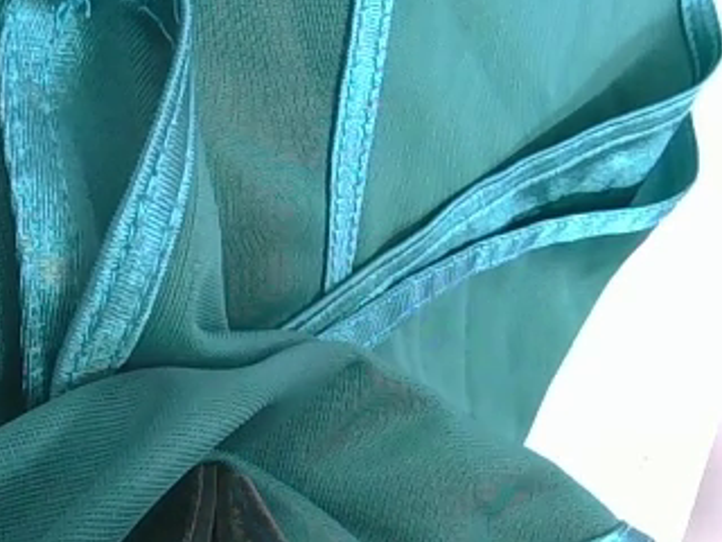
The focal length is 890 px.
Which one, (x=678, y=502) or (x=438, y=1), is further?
(x=678, y=502)

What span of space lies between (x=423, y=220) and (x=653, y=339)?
20.1 cm

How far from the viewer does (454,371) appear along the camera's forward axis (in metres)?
0.217

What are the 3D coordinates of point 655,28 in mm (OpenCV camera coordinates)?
(76, -62, 255)

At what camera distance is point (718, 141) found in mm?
344

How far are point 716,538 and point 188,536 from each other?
63.4cm

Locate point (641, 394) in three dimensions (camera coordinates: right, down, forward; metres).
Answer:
(0.112, 0.050, 0.373)

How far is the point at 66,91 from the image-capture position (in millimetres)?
107

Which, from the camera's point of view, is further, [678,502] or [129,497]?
[678,502]

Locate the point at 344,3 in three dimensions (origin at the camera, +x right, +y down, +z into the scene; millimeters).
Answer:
(-3, -42, 148)

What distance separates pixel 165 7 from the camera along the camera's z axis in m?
0.115

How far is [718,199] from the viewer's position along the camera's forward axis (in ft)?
1.210

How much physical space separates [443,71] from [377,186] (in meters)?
0.027

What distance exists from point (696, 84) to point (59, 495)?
0.719 ft

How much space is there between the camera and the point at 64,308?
0.109m

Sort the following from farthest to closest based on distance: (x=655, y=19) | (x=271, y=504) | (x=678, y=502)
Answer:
(x=678, y=502) > (x=655, y=19) > (x=271, y=504)

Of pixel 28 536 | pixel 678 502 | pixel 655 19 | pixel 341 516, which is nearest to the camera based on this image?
pixel 28 536

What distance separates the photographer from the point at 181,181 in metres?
0.120

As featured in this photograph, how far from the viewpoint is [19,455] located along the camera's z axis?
0.330ft

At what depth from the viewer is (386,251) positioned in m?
0.179

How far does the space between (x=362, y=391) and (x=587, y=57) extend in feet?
0.370

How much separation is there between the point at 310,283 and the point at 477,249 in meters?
0.057

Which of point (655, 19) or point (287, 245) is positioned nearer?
point (287, 245)
